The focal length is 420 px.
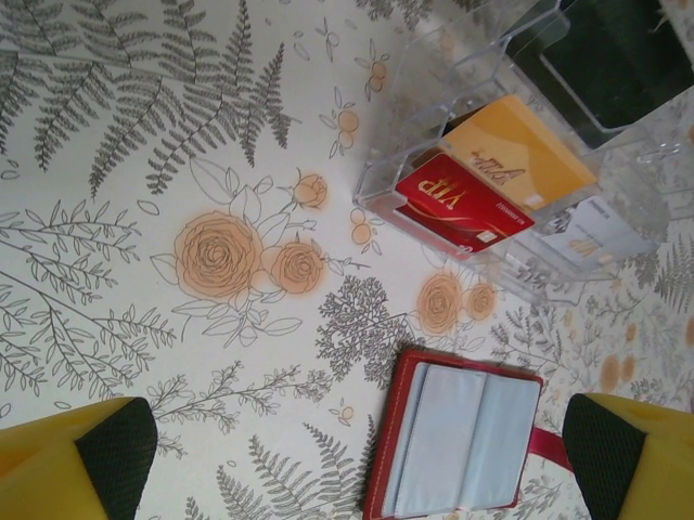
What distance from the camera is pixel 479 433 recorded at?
0.29m

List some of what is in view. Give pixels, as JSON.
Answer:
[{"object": "clear tray", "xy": [403, 135]}]

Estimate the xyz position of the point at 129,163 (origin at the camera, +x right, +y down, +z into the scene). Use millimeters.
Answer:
(-90, -40, 170)

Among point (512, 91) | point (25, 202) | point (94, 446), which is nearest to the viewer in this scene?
point (94, 446)

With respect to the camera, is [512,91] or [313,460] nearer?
[512,91]

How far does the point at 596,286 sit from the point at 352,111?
11.88 inches

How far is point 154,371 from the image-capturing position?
18.1cm

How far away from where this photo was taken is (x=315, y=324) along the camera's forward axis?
0.22 meters

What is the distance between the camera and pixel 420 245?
263mm

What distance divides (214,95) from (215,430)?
15.4 cm

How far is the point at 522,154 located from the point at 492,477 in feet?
0.75

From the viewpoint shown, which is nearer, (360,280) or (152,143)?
(152,143)

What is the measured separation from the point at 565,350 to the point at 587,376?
0.05 m

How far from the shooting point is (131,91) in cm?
16.9

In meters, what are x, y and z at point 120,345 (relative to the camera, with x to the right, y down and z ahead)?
(-0.095, 0.035, 0.173)

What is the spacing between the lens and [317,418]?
229 millimetres

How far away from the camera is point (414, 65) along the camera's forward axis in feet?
0.82

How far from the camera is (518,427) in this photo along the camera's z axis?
1.033 ft
